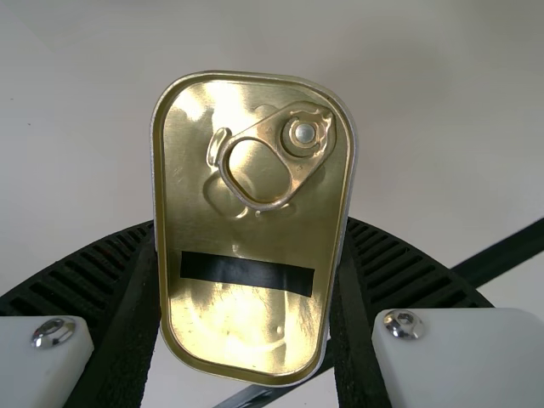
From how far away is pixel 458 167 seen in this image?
19.8 centimetres

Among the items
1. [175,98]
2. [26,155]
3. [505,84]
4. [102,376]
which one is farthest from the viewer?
[26,155]

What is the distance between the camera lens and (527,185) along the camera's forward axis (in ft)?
0.644

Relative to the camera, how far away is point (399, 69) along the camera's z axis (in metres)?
0.194

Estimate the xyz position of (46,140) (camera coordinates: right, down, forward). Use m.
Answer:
(-0.149, -0.041, 0.217)

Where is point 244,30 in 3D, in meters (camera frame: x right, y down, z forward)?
(-0.017, -0.103, 0.198)

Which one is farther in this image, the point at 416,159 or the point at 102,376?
the point at 416,159

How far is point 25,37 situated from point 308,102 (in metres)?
0.223

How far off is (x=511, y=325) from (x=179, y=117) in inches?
3.42

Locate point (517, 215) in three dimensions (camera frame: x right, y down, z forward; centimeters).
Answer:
(14.7, 0.7, 19.9)

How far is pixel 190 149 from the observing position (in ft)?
0.294

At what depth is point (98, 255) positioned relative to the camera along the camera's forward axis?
9.1cm

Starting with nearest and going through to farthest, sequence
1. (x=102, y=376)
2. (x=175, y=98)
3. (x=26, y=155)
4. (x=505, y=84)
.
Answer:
(x=102, y=376), (x=175, y=98), (x=505, y=84), (x=26, y=155)

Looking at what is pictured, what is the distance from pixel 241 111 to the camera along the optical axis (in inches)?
3.39

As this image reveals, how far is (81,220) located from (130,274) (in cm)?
16.3

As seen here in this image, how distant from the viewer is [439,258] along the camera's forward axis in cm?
20.6

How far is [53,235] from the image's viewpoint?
0.225m

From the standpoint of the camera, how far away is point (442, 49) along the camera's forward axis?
190 millimetres

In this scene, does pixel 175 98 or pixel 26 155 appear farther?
pixel 26 155

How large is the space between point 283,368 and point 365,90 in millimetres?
160

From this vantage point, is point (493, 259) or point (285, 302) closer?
point (285, 302)

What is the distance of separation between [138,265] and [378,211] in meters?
0.154
